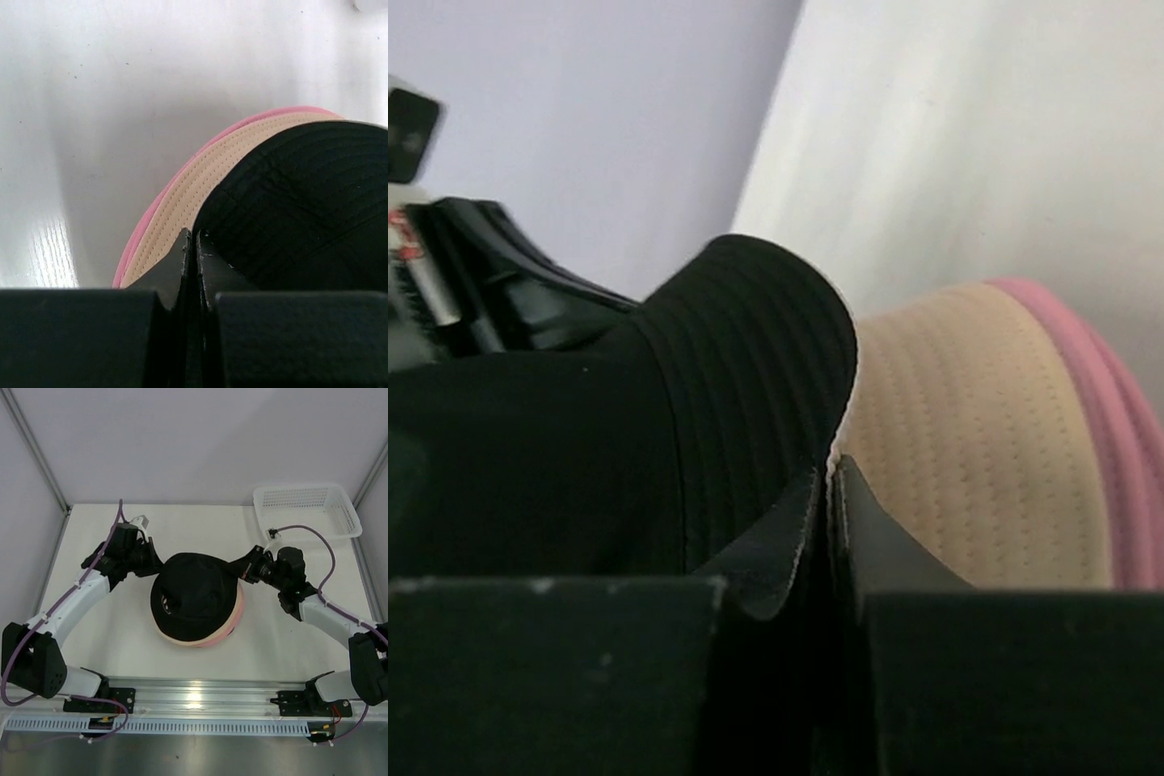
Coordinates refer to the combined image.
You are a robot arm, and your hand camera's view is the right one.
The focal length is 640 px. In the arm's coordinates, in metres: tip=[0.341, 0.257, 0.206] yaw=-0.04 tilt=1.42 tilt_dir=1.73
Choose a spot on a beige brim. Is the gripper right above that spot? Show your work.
Beige brim: at (977, 453)
Where the gripper would land: (1010, 498)
Error right in the image ≈ -0.007 m
Error up in the image ≈ 0.015 m
Image right, in the arm's axes = (cos(yaw), sin(yaw)) = (cos(-0.04), sin(-0.04)) = (0.999, -0.040)
Image up, in the arm's axes = (-sin(yaw), cos(yaw)) = (0.040, 0.999)
Move = error right * image right + error up * image up = -0.007 * (0.999, -0.040) + 0.015 * (0.040, 0.999) = (-0.006, 0.015) m
New position = tip + move = (0.341, 0.257) + (-0.006, 0.015) = (0.335, 0.272) m
Distance to move = sqrt((-0.006)^2 + 0.015^2) = 0.016 m
Lined up (within 0.02 m)? 0.016 < 0.02, so yes
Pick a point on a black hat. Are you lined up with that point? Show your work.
Black hat: at (636, 435)
Where the gripper would land: (1010, 498)
Error right in the image ≈ -0.054 m
Error up in the image ≈ 0.015 m
Image right, in the arm's axes = (cos(yaw), sin(yaw)) = (cos(-0.04), sin(-0.04)) = (0.999, -0.040)
Image up, in the arm's axes = (-sin(yaw), cos(yaw)) = (0.040, 0.999)
Move = error right * image right + error up * image up = -0.054 * (0.999, -0.040) + 0.015 * (0.040, 0.999) = (-0.053, 0.017) m
New position = tip + move = (0.341, 0.257) + (-0.053, 0.017) = (0.288, 0.274) m
Distance to move = sqrt((-0.053)^2 + 0.017^2) = 0.056 m
Lined up (within 0.02 m)? 0.056 >= 0.02, so no
